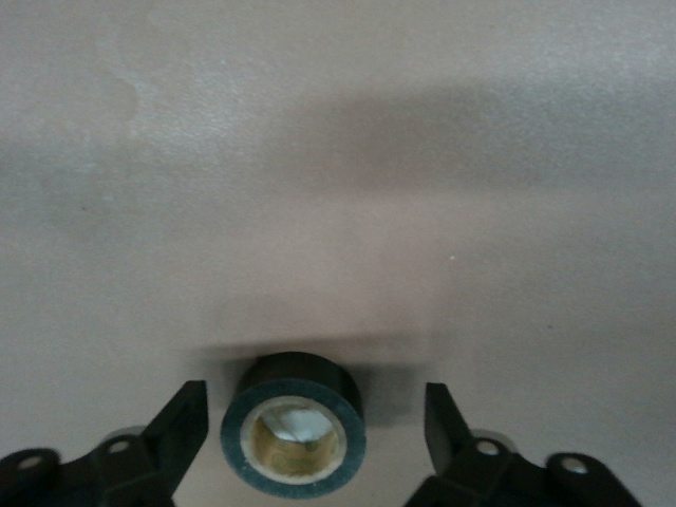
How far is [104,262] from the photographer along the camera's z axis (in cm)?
14.6

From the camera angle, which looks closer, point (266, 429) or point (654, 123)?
point (654, 123)

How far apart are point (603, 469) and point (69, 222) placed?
0.577ft

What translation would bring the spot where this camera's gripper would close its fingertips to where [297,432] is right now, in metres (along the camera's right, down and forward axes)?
(-0.007, 0.007, -0.001)

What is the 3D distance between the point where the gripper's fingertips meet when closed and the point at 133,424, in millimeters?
75

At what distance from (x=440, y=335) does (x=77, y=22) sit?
15.5cm

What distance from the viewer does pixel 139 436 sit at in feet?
0.376

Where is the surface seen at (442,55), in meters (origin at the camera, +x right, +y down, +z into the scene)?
(0.030, -0.061, 0.122)

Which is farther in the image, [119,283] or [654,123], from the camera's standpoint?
[119,283]

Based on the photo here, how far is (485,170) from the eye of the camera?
13.2cm

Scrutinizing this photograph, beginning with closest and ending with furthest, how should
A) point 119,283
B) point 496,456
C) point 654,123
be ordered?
point 496,456
point 654,123
point 119,283

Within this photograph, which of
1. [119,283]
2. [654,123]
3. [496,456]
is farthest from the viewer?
[119,283]

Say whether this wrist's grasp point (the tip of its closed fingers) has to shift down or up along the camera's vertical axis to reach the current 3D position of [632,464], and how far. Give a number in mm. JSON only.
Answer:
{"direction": "down", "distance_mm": 21}

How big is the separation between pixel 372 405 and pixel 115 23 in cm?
15.6

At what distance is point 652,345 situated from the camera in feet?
0.486

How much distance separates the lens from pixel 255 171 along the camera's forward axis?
134 mm

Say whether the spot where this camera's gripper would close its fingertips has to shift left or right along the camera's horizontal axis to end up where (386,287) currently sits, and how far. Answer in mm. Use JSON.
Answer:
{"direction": "right", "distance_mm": 26}

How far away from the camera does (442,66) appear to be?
12.3 centimetres

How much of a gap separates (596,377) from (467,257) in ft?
0.231

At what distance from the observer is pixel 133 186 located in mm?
137

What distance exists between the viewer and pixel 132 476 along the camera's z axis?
0.299 feet

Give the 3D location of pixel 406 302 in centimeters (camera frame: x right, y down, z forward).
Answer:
(2.3, 1.6, 14.6)

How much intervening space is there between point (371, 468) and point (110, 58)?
176mm

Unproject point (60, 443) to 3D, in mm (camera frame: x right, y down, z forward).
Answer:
(-117, 77, 170)

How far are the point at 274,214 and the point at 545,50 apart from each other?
3.85 inches

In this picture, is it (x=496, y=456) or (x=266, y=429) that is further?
(x=266, y=429)

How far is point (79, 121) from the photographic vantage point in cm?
13.2
